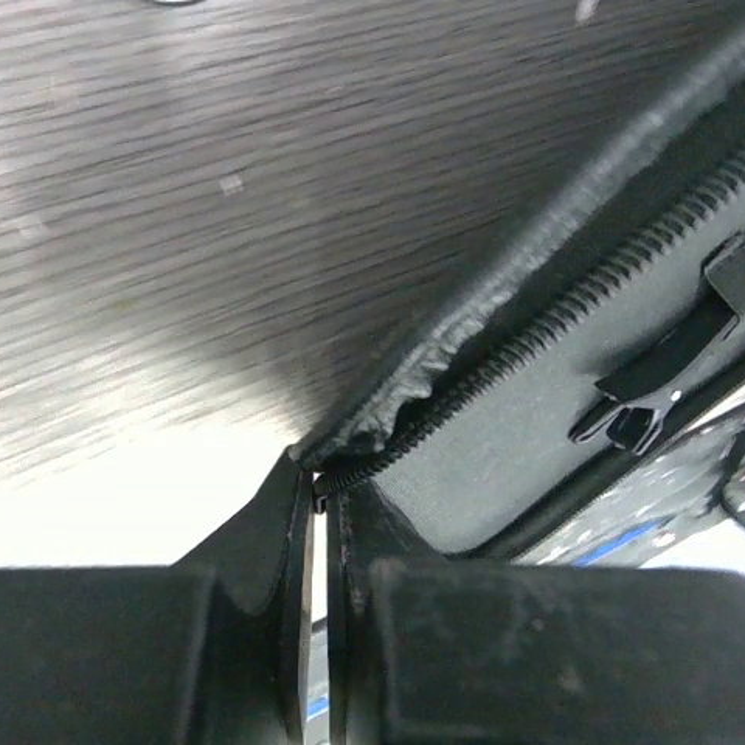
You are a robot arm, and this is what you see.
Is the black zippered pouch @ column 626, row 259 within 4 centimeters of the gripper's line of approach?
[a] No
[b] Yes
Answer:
a
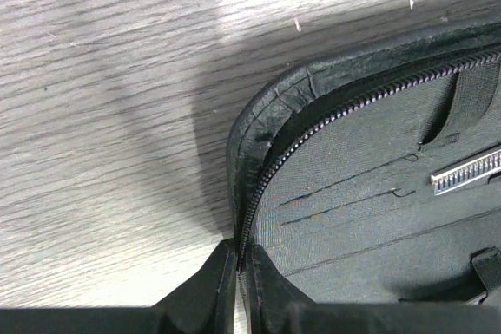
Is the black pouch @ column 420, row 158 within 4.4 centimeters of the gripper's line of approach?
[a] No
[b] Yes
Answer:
a
